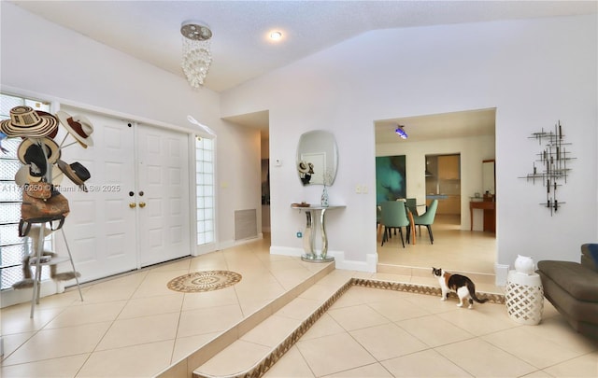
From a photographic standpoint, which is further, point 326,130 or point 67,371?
point 326,130

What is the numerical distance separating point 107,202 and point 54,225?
23.4 inches

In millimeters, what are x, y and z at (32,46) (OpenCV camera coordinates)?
(-2578, -1381, 2725)

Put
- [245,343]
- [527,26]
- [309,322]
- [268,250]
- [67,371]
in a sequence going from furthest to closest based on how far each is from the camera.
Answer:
[268,250] > [527,26] > [309,322] > [245,343] > [67,371]

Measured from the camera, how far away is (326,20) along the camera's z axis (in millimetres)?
3367

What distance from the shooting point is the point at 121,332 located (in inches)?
81.4

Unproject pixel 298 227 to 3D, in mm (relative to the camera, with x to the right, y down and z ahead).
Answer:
(-7, 594, 4371)

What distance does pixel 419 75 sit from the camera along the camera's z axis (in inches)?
140

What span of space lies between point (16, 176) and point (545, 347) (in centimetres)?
433

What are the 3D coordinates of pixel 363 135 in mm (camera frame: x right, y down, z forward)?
(879, -732, 3873)

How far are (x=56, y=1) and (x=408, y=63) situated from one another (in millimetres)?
3787

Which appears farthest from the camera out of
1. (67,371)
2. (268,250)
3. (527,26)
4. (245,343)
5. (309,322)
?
(268,250)

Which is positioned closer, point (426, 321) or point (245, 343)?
point (245, 343)

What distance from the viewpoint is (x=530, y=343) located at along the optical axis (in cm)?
222

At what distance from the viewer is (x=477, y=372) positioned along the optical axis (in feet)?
6.10

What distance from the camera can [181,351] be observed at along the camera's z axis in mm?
1809

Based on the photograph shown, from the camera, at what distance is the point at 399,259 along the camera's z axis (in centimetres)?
410

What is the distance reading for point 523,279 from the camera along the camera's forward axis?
8.29 feet

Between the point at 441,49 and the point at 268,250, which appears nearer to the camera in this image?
the point at 441,49

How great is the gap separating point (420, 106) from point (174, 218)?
12.4 feet

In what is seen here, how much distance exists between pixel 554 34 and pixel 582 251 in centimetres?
229

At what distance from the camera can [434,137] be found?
656cm

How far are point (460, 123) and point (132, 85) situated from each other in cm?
510
